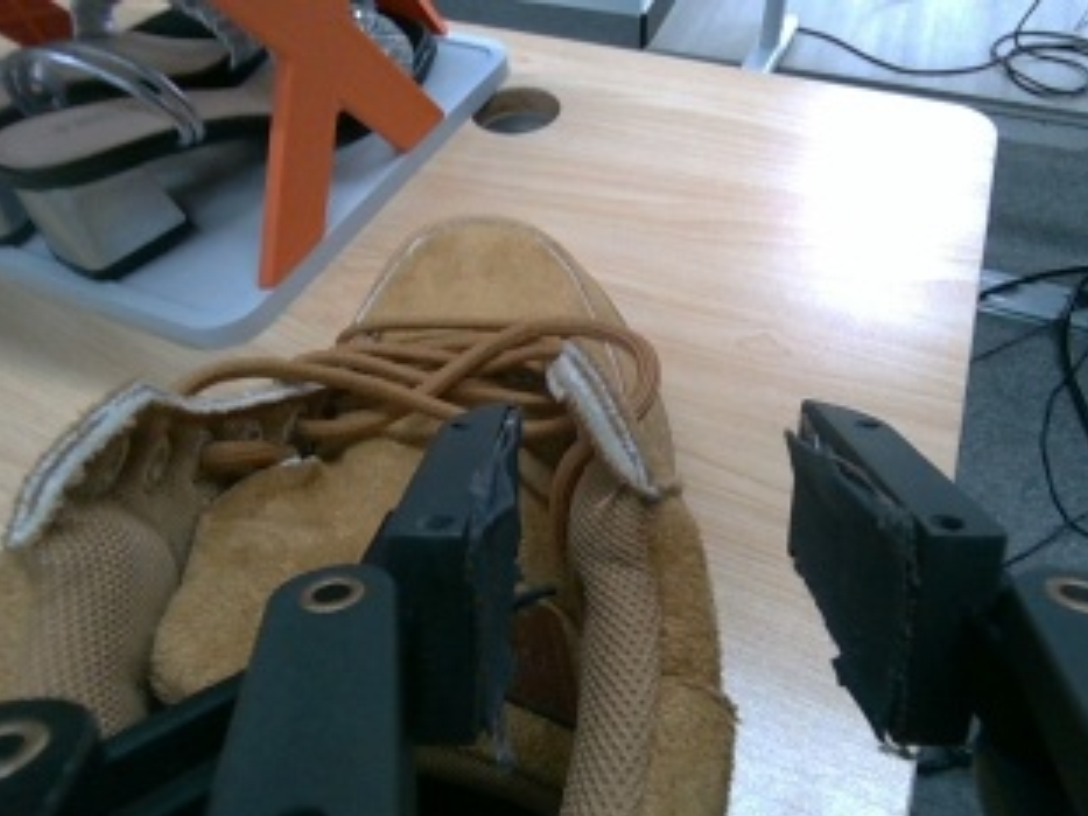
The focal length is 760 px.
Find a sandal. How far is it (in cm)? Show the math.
Position in the image: (85, 159)
Edge pixels: (115, 277), (135, 64)
Apparent span = sqrt((135 - 115)^2 + (277 - 64)^2) = 214 px
True span ≈ 8.9 cm
Depth = focal length * true span / apparent span = 760 * 8.9 / 214 = 31.6 cm
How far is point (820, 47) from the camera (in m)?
1.710
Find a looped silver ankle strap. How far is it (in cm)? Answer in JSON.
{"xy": [29, 78], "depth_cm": 32.5}
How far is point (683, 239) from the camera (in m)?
0.349
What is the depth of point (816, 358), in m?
0.305
